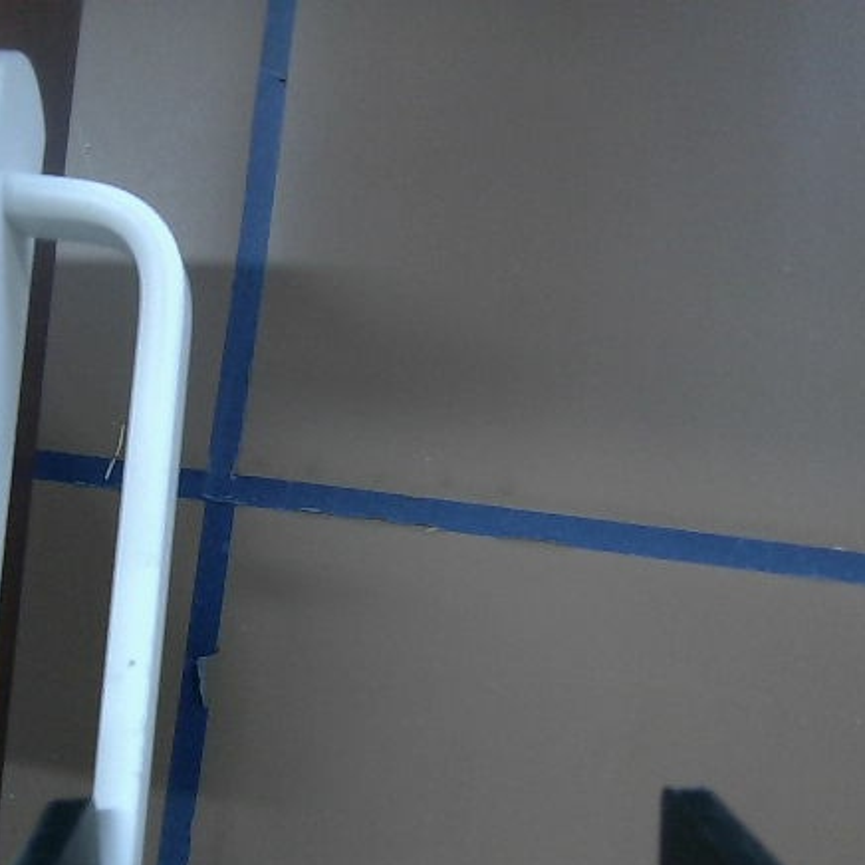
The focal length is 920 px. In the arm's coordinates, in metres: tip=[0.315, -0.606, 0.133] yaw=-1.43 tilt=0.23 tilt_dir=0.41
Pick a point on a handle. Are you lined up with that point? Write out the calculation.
Handle: at (16, 207)
Going straight down, the gripper lands at: (371, 712)
Gap right in the picture: about -0.056 m
Gap up in the picture: about 0.101 m
Picture right, in the arm's axes = (cos(yaw), sin(yaw)) = (cos(-1.43), sin(-1.43)) = (0.140, -0.990)
Picture up, in the arm's axes = (-sin(yaw), cos(yaw)) = (0.990, 0.140)
Move = gap right * picture right + gap up * picture up = -0.056 * (0.140, -0.990) + 0.101 * (0.990, 0.140) = (0.092, 0.070) m
Target = tip + move = (0.315, -0.606) + (0.092, 0.070) = (0.407, -0.536) m
Distance to move = sqrt(0.092^2 + 0.070^2) = 0.116 m
Lined up (within 0.02 m)? 0.116 >= 0.02, so no
